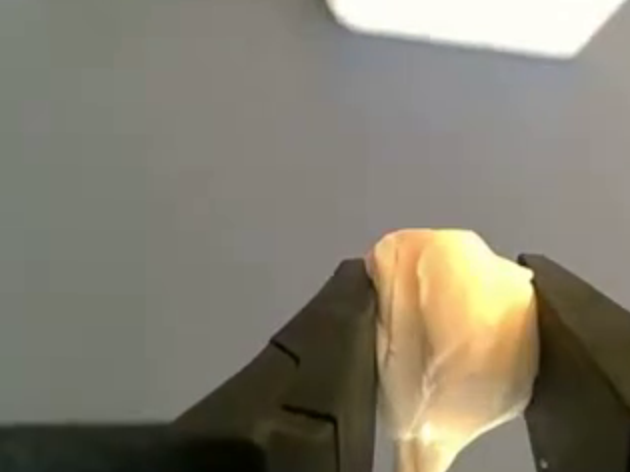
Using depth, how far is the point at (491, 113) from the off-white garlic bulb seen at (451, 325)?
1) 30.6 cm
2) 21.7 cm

1

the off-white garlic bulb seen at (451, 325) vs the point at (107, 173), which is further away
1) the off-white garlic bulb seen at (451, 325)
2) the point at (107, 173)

2

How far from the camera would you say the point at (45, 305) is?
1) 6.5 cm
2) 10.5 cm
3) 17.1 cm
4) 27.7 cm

4

